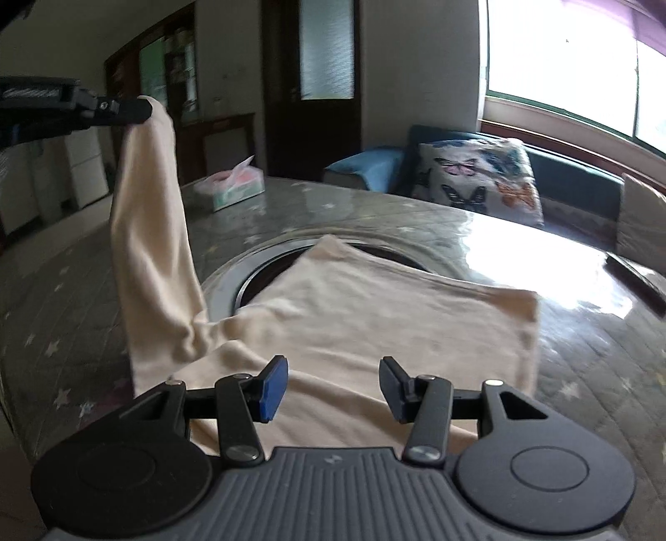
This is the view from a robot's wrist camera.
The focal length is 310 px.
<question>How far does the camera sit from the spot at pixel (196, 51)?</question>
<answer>About 2.09 m from the camera.</answer>
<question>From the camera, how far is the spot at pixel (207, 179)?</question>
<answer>Maybe 0.53 m.</answer>
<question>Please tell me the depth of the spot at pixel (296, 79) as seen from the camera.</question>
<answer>2.15 m from the camera.</answer>
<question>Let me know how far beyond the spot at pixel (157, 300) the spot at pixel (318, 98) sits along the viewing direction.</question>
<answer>My estimate is 2.06 m.</answer>
